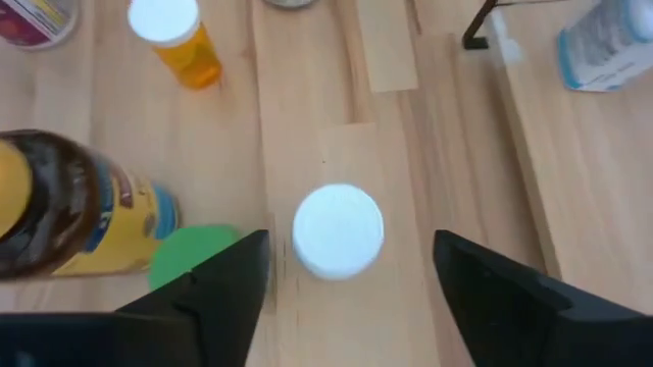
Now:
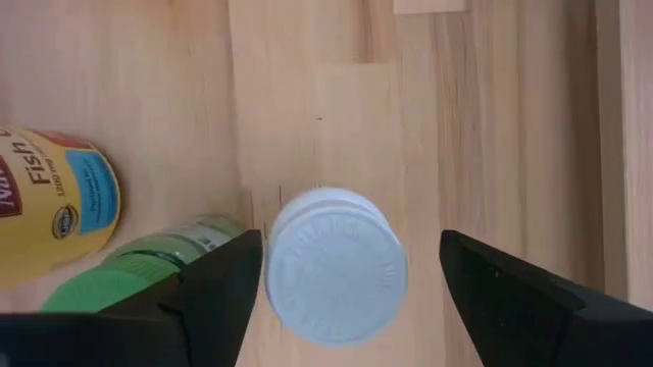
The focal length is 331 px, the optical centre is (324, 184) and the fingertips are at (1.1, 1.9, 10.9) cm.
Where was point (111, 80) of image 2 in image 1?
[177, 143]
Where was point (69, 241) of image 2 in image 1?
[149, 240]
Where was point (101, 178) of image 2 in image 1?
[168, 205]
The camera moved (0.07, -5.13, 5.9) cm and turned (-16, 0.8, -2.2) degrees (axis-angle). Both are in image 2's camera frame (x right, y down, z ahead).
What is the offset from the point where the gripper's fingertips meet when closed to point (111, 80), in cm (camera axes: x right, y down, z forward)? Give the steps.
In image 1: (177, 143)
Lens distortion: small
Without the rotation = (177, 143) rotated by (16, -0.8, 2.2) degrees = (163, 36)
Disparity in x = 163 − 111 = 52 px
Pixels from centre = 163 − 324 = -161 px
Depth = (focal length × move right − pixels from centre × move ahead) ÷ disparity = (331 × 0.07 − (-161) × 5.9) ÷ 52 = (23.17 − (-949.9)) ÷ 52 = 973.07 ÷ 52 = 18.7 cm
Right of the camera = (x − centre x) × depth ÷ focal length = (111 − 324) × 18.7 ÷ 331 = -12.0 cm
Down from the camera = (y − centre y) × depth ÷ focal length = (80 − 184) × 18.7 ÷ 331 = -5.9 cm
From the fingertips = (right, down, depth) − fingertips = (-12.0, -5.9, 18.7) − (1.1, 1.9, 10.9) = (-13.1, -7.8, 7.8) cm
Between the fingers? no
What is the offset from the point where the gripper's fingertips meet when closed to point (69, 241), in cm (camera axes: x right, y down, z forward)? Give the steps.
In image 1: (149, 240)
Lens distortion: small
Without the rotation = (149, 240) rotated by (16, -0.8, 2.2) degrees = (144, 140)
Disparity in y = 140 − 241 = -101 px
Pixels from centre = 140 − 184 = -44 px
Depth = (focal length × move down − pixels from centre × move ahead) ÷ disparity = (331 × (-5.13) − (-44) × 5.9) ÷ (-101) = (-1698.03 − (-259.6)) ÷ (-101) = -1438.43 ÷ (-101) = 14.2 cm
Right of the camera = (x − centre x) × depth ÷ focal length = (69 − 324) × 14.2 ÷ 331 = -10.9 cm
Down from the camera = (y − centre y) × depth ÷ focal length = (241 − 184) × 14.2 ÷ 331 = 2.4 cm
From the fingertips = (right, down, depth) − fingertips = (-10.9, 2.4, 14.2) − (1.1, 1.9, 10.9) = (-12.0, 0.5, 3.3) cm
Between the fingers? no
